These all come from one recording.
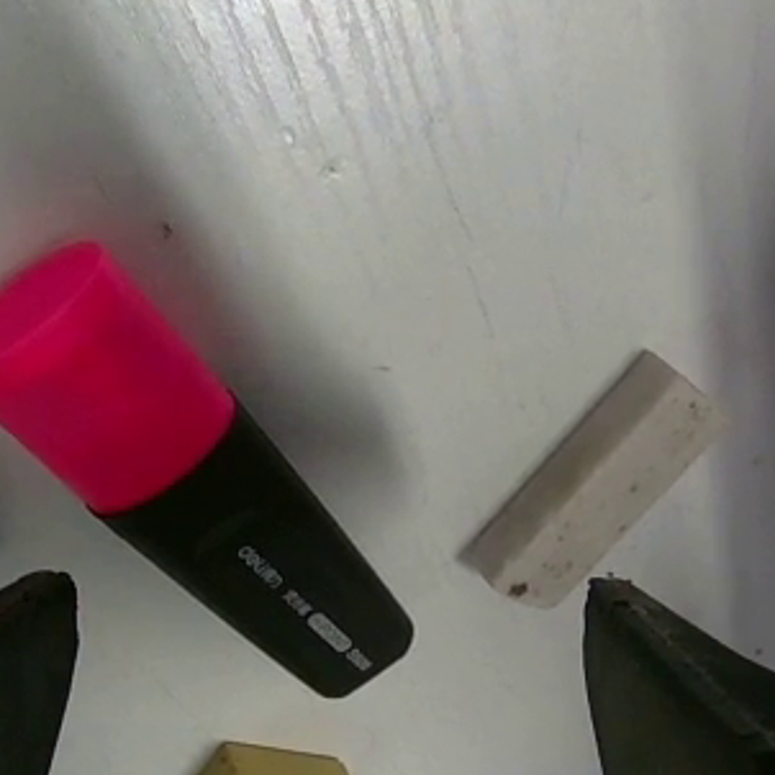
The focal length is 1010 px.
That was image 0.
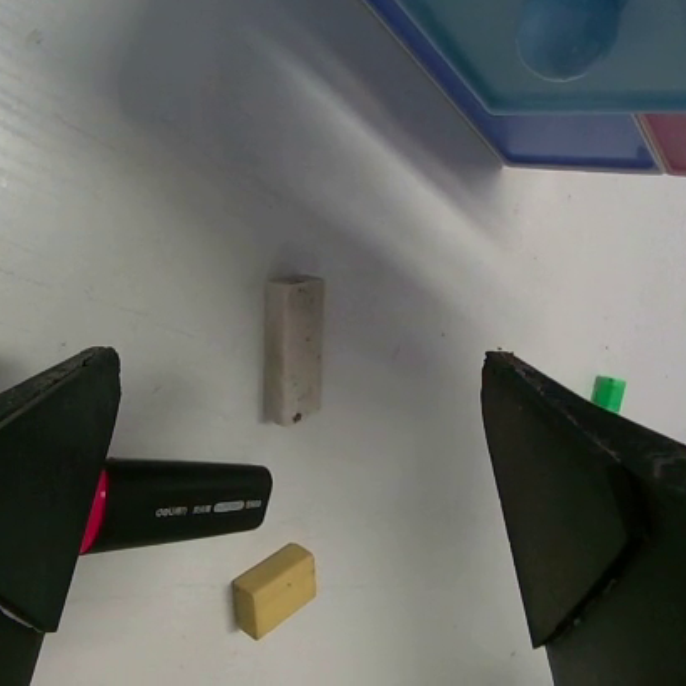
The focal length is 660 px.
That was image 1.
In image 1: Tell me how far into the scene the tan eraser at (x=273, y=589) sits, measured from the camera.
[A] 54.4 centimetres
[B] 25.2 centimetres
[B] 25.2 centimetres
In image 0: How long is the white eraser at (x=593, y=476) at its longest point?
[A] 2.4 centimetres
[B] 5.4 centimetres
[B] 5.4 centimetres
